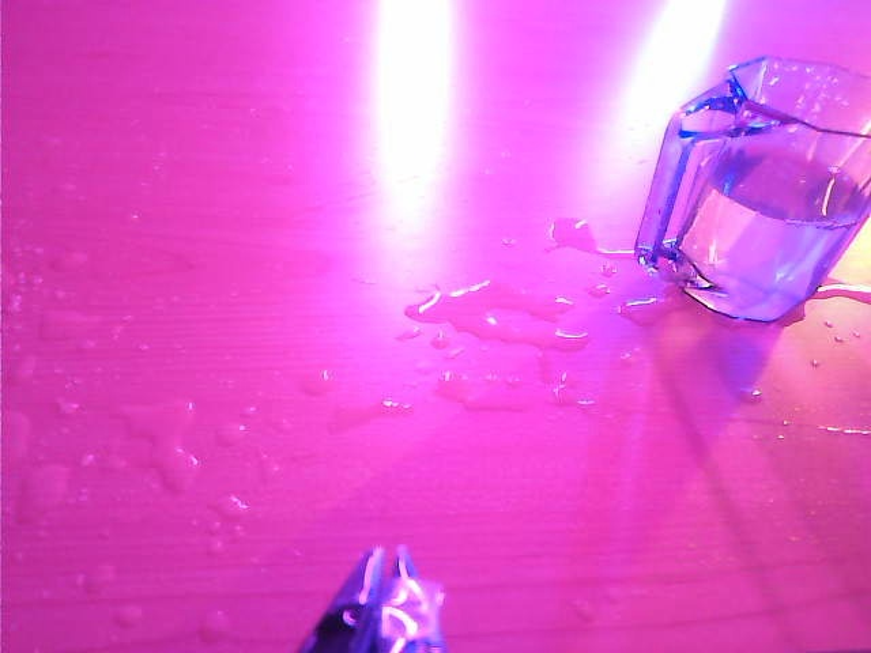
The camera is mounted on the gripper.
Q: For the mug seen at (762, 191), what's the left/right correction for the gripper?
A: Approximately 14.0 cm to the right.
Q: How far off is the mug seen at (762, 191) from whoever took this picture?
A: Looks like 26.0 cm.
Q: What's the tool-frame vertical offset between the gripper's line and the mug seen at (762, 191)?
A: About 0.3 cm up.
